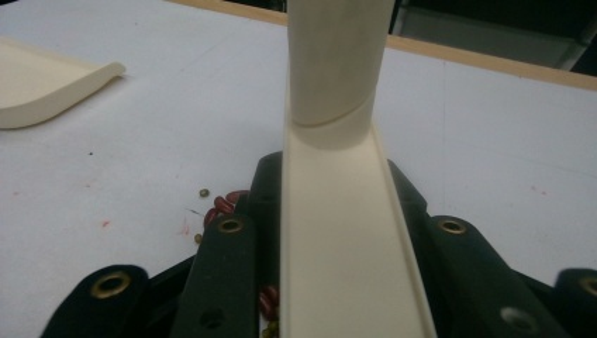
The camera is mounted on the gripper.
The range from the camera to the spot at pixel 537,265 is 16.8cm.
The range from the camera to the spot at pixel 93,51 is 30.1cm.
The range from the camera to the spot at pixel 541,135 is 25.7cm.
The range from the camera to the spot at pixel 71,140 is 21.0cm.
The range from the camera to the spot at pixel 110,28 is 34.0cm.
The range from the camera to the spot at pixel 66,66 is 27.3cm.
